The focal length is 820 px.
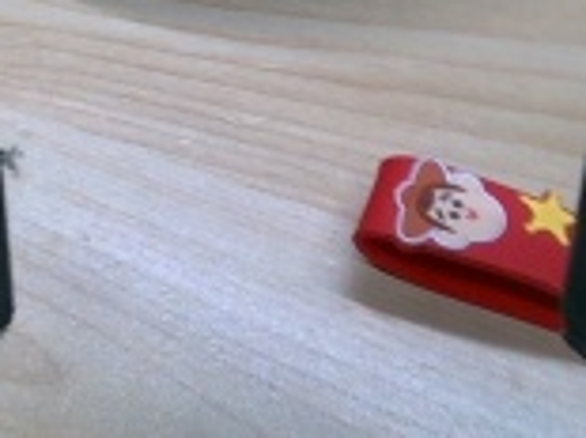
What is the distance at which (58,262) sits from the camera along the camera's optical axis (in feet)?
0.473

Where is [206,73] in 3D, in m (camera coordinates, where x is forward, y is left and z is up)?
(0.172, 0.019, 0.031)

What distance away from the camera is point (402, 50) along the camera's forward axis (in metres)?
0.178

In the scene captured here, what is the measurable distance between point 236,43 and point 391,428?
0.088 metres

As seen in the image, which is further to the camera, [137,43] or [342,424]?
[137,43]

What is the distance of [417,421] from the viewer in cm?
13.2

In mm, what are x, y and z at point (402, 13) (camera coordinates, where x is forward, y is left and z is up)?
(185, -24, 46)

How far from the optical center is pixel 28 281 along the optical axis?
0.465 feet

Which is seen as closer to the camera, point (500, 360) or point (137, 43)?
point (500, 360)

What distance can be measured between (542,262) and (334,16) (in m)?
0.077

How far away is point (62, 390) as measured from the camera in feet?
0.430

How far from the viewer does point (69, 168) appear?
0.512 ft

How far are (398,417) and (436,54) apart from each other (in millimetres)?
81

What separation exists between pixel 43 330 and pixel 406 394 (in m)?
0.060

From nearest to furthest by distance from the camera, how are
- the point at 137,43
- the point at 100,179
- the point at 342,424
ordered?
the point at 342,424 → the point at 100,179 → the point at 137,43

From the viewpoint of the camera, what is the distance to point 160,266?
5.71 inches

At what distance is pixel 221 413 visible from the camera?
13.1 centimetres

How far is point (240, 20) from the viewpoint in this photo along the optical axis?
0.181 metres

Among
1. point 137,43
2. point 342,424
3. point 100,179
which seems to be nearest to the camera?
point 342,424

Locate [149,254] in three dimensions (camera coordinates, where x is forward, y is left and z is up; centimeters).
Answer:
(14.6, 2.6, -0.6)

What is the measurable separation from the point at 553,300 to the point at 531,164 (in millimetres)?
33

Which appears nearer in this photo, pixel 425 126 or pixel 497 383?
pixel 497 383
